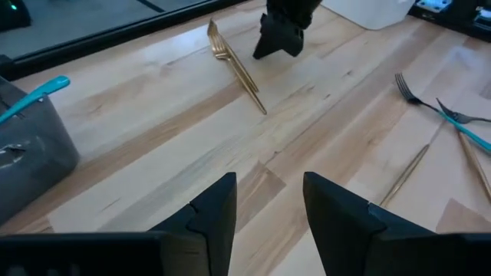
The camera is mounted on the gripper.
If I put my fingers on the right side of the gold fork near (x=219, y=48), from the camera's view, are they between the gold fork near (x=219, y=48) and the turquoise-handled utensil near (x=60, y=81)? no
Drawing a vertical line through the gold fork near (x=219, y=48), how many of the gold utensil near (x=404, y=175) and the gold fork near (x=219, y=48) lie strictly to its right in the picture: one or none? one
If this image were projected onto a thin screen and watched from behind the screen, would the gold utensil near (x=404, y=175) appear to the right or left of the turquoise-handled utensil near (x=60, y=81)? left
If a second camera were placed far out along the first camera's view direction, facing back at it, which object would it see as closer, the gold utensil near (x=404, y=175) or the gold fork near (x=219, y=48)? the gold fork
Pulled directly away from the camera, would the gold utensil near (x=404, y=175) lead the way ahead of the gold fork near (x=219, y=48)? no
